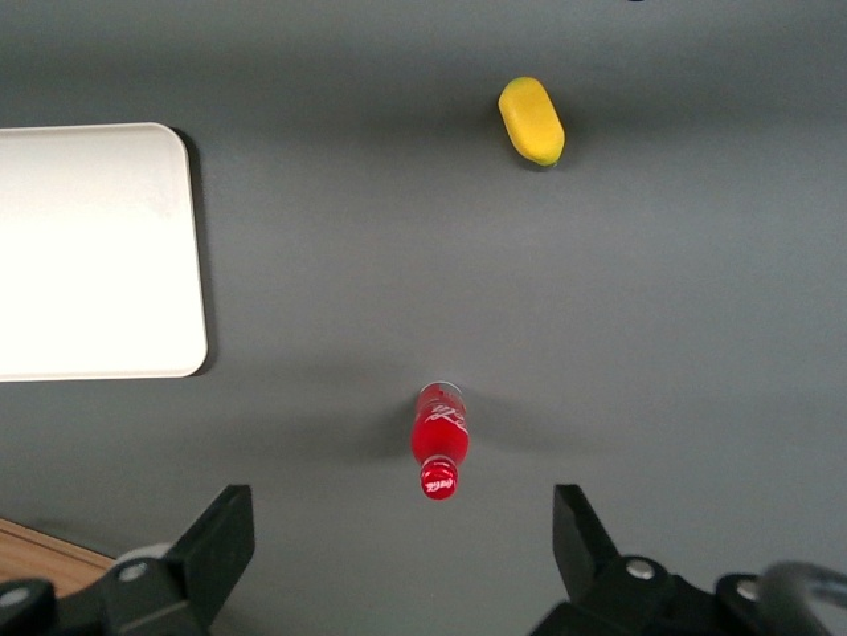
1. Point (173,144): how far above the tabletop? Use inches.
0.0in.
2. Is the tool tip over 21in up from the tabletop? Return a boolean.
False.
